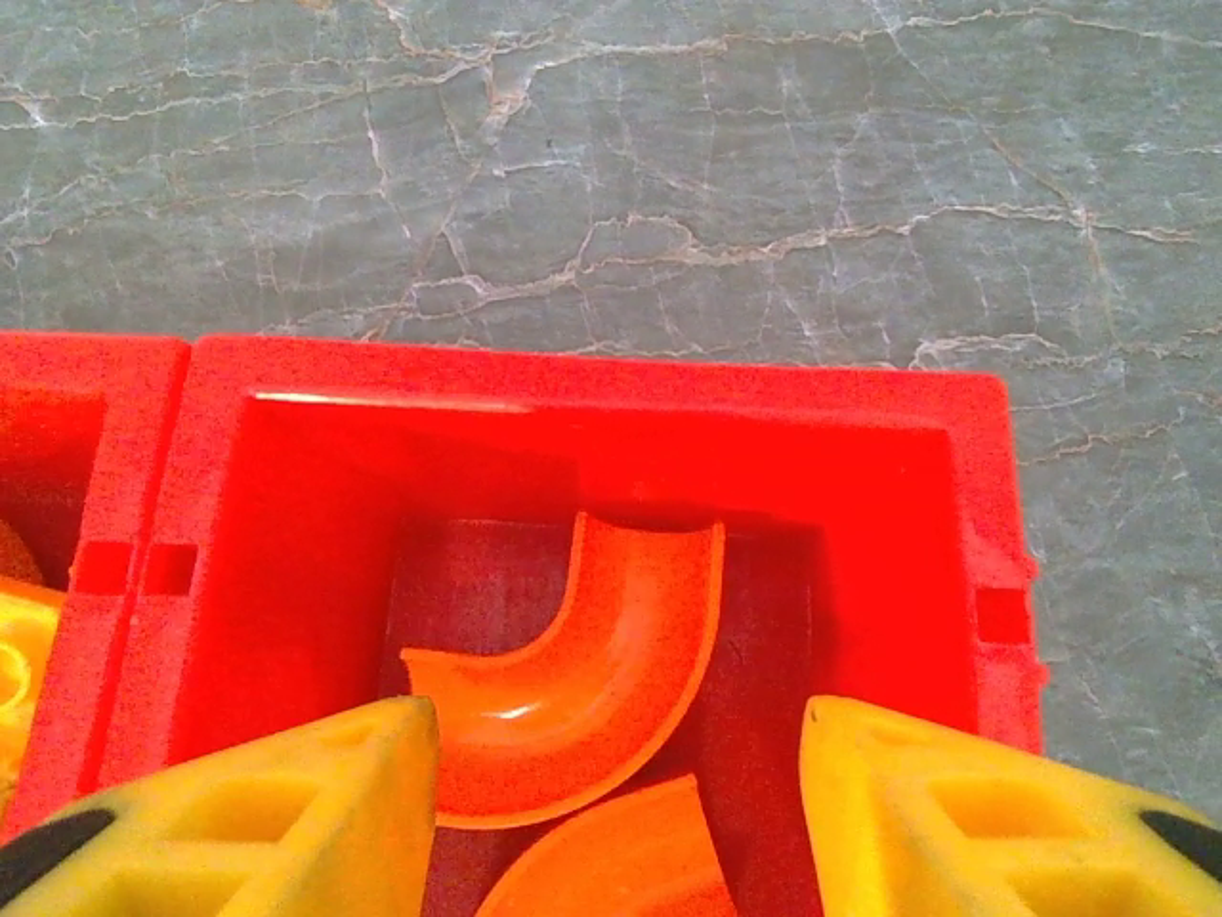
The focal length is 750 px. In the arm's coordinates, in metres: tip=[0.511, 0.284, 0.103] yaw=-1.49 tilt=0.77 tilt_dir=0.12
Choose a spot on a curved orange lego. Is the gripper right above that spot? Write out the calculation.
Curved orange lego: pixel (554, 721)
Spot straight below the gripper: (630, 720)
Gap right in the image ~ -0.015 m
Gap up in the image ~ 0.000 m
Image right, in the arm's axes = (cos(yaw), sin(yaw)) = (cos(-1.49), sin(-1.49)) = (0.081, -0.997)
Image up, in the arm's axes = (-sin(yaw), cos(yaw)) = (0.997, 0.081)
Move = gap right * image right + gap up * image up = -0.015 * (0.081, -0.997) + 0.000 * (0.997, 0.081) = (-0.001, 0.015) m
New position = tip + move = (0.511, 0.284) + (-0.001, 0.015) = (0.510, 0.299) m
Length of the move = sqrt((-0.001)**2 + 0.015**2) = 0.015 m
Lined up (within 0.02 m)? 0.015 < 0.02, so yes
